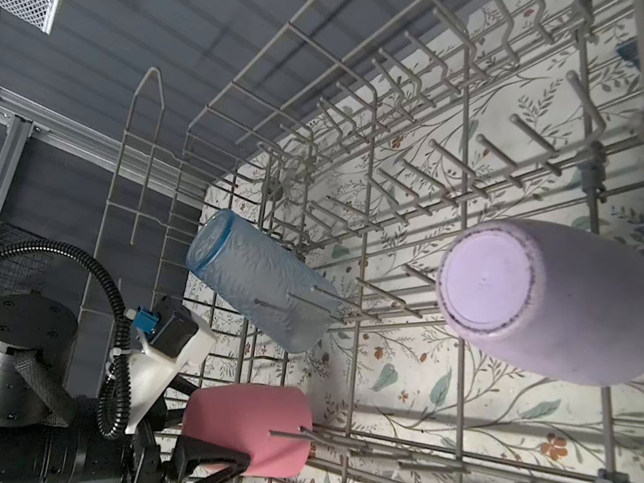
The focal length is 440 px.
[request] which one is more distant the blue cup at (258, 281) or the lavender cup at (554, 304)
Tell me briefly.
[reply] Looks like the blue cup.
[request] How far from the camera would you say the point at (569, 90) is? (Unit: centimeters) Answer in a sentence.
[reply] The point at (569, 90) sits about 37.1 cm away.
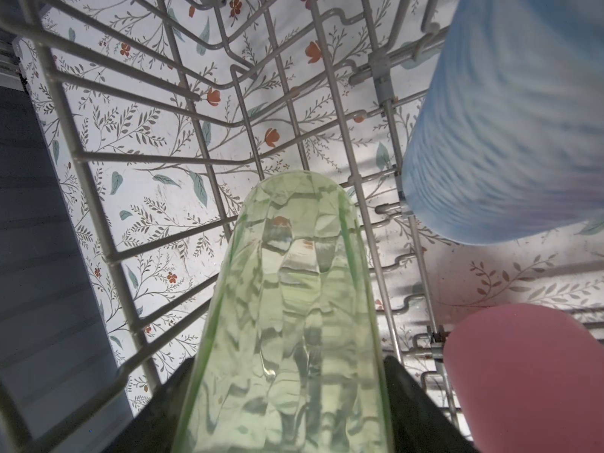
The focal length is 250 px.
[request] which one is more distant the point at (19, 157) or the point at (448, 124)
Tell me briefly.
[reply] Looks like the point at (19, 157).
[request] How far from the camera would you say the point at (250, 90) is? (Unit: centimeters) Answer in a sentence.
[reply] The point at (250, 90) sits about 23.8 cm away.
